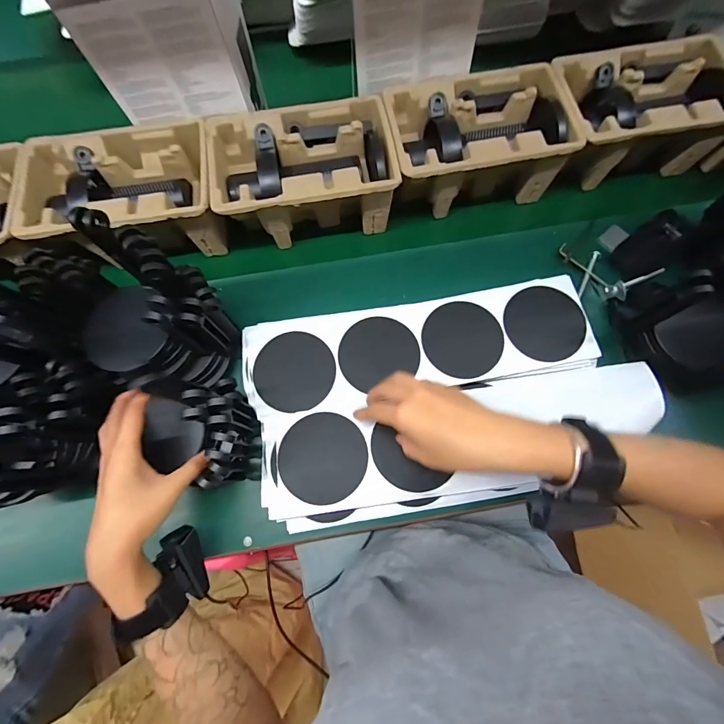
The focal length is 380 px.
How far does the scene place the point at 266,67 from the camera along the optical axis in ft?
2.17

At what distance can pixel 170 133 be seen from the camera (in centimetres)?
48.0

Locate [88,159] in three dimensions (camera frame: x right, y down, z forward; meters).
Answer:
(-0.340, -0.252, 0.467)

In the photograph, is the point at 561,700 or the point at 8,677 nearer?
the point at 561,700

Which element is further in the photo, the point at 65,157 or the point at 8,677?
the point at 8,677

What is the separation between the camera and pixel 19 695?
595 millimetres

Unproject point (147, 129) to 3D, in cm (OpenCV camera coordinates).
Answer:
(-27.2, -29.5, 47.6)

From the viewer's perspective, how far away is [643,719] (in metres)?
0.18

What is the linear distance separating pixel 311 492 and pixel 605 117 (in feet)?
1.87

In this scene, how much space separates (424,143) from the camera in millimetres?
530

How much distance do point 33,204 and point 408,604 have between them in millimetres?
607

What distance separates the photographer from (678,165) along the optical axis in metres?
0.54

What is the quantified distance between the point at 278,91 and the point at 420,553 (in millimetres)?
784

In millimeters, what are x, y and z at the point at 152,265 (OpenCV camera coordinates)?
(-187, -86, 334)

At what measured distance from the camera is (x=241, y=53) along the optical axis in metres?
0.46

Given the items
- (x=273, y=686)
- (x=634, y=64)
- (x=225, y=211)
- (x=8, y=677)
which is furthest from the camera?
(x=273, y=686)

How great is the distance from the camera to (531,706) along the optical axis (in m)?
0.20

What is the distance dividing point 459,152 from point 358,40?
17.1 centimetres

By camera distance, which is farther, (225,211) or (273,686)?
(273,686)

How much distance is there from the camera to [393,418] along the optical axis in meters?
0.33

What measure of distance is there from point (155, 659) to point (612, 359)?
58.5cm

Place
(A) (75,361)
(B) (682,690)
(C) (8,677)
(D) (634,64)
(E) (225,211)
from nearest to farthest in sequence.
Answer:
1. (B) (682,690)
2. (A) (75,361)
3. (E) (225,211)
4. (D) (634,64)
5. (C) (8,677)
